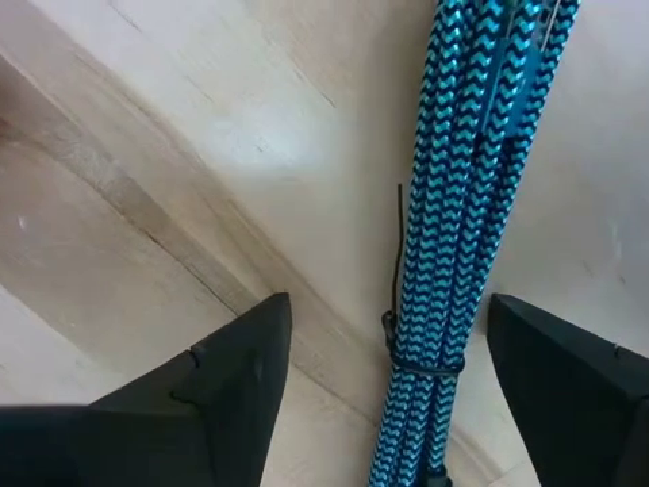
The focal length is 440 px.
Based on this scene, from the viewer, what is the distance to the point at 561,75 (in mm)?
86

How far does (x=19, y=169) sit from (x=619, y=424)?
12.5 cm

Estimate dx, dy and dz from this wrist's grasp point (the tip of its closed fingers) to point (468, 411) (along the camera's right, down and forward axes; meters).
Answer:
(0.019, 0.026, 0.004)

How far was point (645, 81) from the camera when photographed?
0.280 ft

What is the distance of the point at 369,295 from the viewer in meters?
0.104

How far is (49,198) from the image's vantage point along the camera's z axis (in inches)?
4.07

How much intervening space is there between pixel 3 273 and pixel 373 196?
90 millimetres

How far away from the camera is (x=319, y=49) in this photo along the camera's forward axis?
8.9cm

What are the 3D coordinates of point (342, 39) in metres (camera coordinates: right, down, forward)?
(0.004, -0.041, 0.088)

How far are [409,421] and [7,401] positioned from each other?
10.4 cm

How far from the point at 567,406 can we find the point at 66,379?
11.7 centimetres

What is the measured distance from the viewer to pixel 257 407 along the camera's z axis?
0.079m

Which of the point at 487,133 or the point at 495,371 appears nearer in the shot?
the point at 487,133

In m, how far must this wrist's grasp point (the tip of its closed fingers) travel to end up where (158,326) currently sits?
0.059

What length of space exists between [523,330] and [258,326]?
53 mm

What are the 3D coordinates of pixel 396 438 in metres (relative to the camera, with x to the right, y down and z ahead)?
(0.017, 0.046, 0.103)

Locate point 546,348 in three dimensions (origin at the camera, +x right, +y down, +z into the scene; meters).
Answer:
(0.041, 0.019, 0.079)

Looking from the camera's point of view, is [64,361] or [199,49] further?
[64,361]

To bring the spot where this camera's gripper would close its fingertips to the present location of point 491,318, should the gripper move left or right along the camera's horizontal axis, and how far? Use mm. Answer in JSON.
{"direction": "right", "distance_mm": 21}

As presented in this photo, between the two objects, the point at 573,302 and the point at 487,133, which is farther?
the point at 573,302

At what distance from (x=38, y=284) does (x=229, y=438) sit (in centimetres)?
7.2

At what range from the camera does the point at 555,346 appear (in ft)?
0.250

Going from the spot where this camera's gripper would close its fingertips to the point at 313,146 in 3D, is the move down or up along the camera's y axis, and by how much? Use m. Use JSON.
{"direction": "up", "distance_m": 0.039}

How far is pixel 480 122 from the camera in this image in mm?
79

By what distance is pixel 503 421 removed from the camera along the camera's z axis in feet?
0.367
